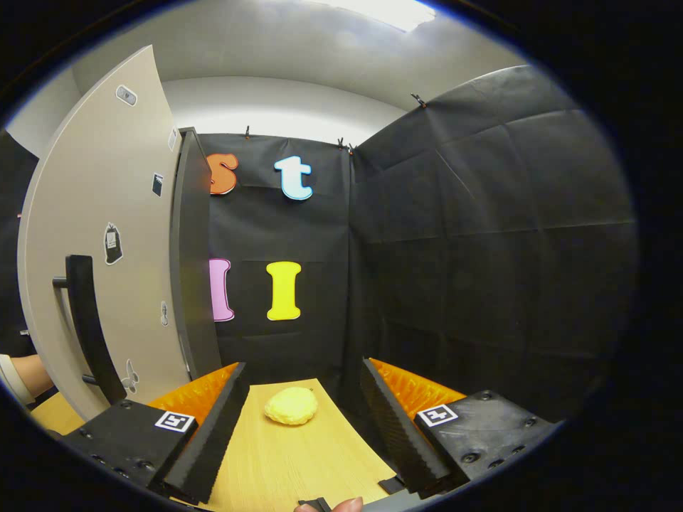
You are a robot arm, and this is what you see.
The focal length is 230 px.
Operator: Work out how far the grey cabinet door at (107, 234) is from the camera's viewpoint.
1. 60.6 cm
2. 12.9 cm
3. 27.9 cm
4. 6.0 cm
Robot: 2.
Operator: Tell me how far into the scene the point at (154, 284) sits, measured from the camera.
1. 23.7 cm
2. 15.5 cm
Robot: 1.
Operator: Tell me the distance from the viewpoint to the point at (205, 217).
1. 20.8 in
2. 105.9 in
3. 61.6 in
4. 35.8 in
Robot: 1.
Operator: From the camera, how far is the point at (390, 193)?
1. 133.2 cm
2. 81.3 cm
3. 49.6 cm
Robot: 2.
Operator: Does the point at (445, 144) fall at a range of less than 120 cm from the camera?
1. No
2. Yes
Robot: 2.
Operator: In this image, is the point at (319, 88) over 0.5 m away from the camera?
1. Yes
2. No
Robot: 1.
